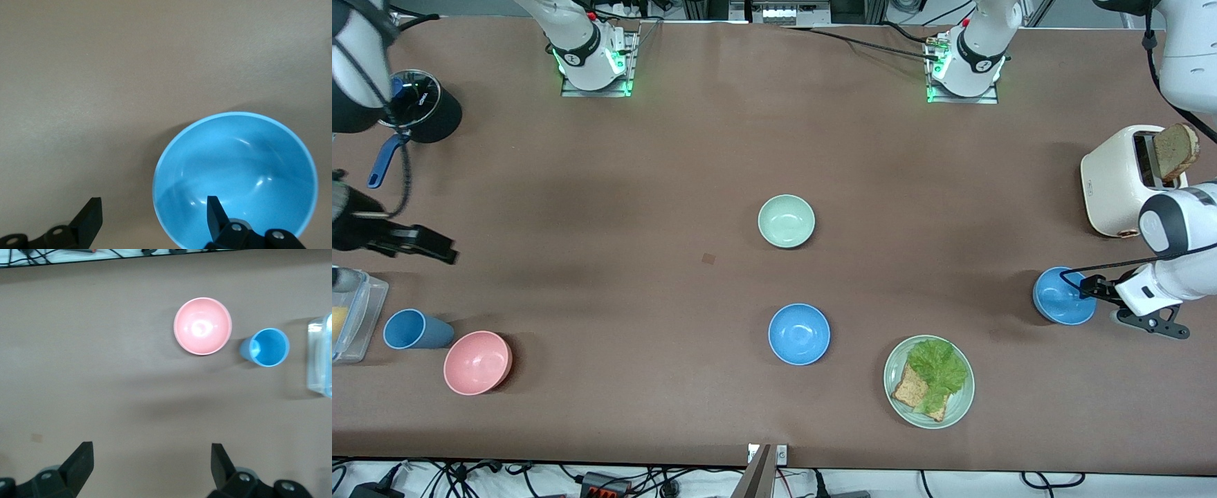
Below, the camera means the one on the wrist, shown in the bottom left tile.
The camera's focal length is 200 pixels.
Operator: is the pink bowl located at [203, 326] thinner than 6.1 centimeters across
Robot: no
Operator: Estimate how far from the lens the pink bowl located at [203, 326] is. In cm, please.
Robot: 52.4 centimeters
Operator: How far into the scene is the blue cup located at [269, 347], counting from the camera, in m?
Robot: 0.493 meters
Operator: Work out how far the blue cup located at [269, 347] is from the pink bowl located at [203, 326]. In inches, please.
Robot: 6.8 inches
